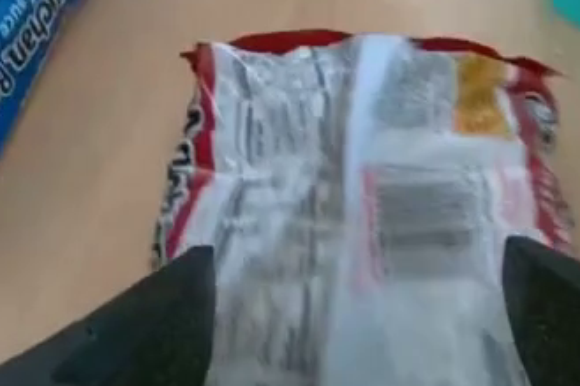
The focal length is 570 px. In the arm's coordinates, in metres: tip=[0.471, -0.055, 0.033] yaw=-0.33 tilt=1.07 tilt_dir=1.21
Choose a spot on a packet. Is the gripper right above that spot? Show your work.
Packet: pixel (362, 251)
Going straight down, the gripper lands at: (346, 320)
Offset right in the picture ~ 0.004 m
Offset up in the picture ~ 0.015 m
Picture right, in the arm's axes = (cos(yaw), sin(yaw)) = (cos(-0.33), sin(-0.33)) = (0.946, -0.324)
Picture up, in the arm's axes = (-sin(yaw), cos(yaw)) = (0.324, 0.946)
Move = offset right * picture right + offset up * picture up = 0.004 * (0.946, -0.324) + 0.015 * (0.324, 0.946) = (0.009, 0.013) m
Goal = tip + move = (0.471, -0.055) + (0.009, 0.013) = (0.480, -0.042) m
Length of the move = sqrt(0.009**2 + 0.013**2) = 0.016 m
Lined up (within 0.02 m)? 0.016 < 0.02, so yes
